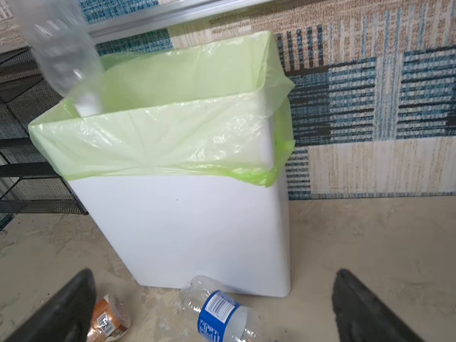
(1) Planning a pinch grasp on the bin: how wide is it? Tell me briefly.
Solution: About 281 millimeters, judging by the image.
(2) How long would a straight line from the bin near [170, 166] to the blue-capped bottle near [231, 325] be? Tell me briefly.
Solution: Straight line: 208 millimeters.
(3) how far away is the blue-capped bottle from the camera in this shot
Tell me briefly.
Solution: The camera is 333 millimeters from the blue-capped bottle.
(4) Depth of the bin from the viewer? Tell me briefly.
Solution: The camera is 287 millimeters from the bin.
